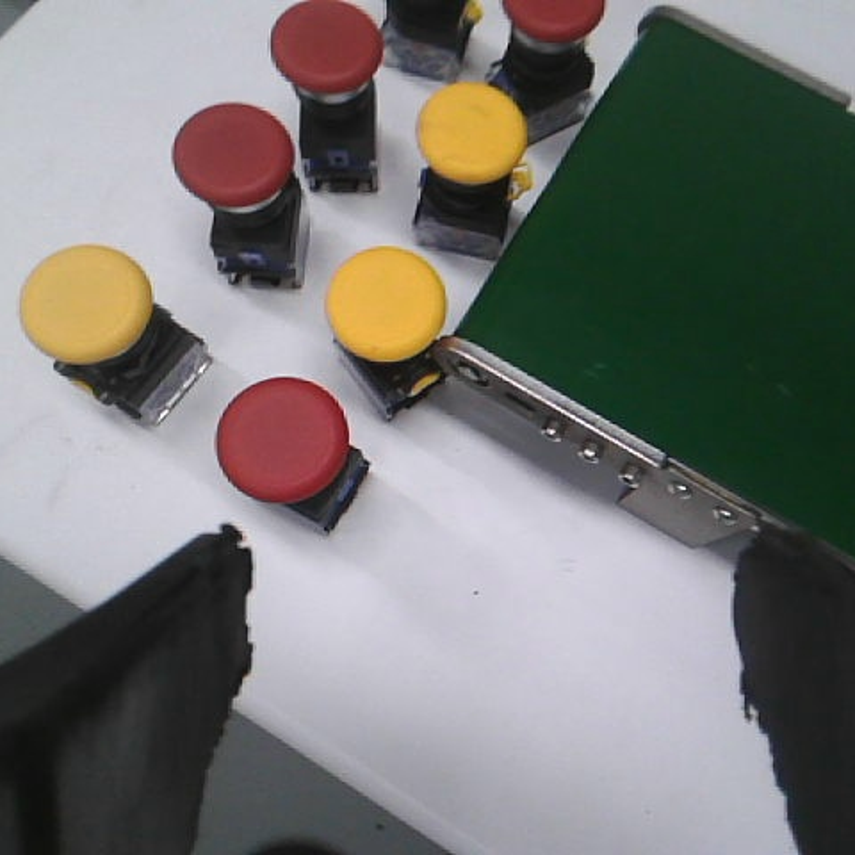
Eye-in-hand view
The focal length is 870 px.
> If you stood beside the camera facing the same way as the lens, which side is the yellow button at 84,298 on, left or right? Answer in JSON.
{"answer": "left"}
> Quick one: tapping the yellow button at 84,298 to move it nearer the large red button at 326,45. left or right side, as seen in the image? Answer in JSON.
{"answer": "left"}
